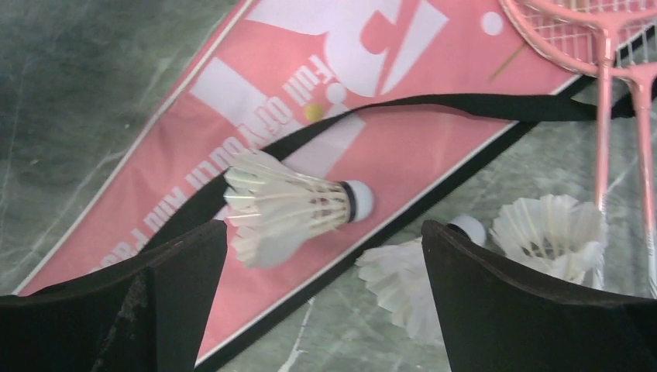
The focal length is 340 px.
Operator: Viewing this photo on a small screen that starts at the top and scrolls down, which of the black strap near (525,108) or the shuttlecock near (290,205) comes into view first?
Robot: the black strap
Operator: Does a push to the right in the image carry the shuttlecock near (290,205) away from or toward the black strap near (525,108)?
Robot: toward
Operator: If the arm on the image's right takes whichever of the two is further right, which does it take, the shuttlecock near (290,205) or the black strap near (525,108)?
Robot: the black strap
